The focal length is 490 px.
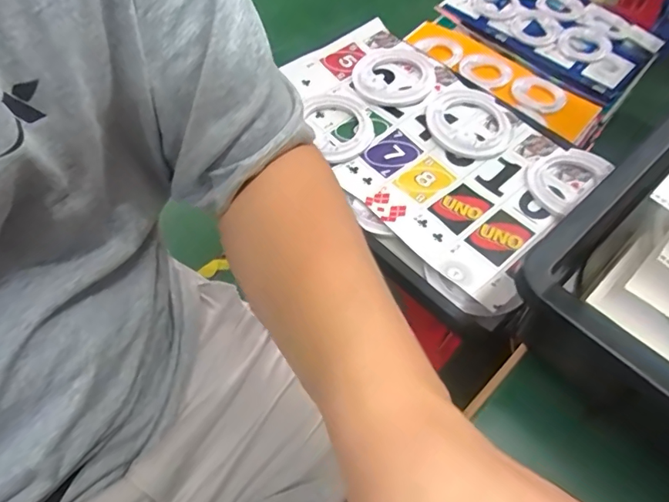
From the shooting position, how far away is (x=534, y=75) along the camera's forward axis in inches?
49.60

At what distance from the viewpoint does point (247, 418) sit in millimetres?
450

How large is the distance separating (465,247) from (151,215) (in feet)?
1.370

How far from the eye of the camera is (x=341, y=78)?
2.645 ft

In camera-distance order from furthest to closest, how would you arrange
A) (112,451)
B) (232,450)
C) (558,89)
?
1. (558,89)
2. (232,450)
3. (112,451)

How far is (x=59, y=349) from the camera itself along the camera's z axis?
1.051 ft

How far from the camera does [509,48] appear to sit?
132.5 centimetres

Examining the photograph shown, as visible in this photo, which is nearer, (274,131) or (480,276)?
(274,131)

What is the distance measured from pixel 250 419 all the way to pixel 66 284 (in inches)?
8.45

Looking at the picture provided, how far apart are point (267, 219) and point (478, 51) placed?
3.858 feet

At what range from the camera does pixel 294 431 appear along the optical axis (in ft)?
1.494

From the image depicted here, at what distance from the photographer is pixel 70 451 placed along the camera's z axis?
32.7 cm

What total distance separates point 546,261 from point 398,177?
43.7 centimetres

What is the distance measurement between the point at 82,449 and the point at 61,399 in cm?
3.8

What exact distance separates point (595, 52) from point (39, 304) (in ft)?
4.634

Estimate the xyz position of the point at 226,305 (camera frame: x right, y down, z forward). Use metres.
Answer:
(-0.117, 0.060, 0.528)

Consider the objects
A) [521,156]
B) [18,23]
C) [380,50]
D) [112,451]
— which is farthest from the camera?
[380,50]

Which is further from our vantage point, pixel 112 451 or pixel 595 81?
pixel 595 81

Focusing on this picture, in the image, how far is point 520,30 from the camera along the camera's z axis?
4.334 feet

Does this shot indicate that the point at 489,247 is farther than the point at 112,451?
Yes

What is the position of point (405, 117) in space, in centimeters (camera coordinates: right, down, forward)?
(11.0, -20.5, 74.9)

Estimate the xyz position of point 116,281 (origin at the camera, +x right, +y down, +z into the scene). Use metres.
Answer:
(-0.165, 0.023, 0.367)

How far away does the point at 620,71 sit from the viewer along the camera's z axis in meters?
1.268
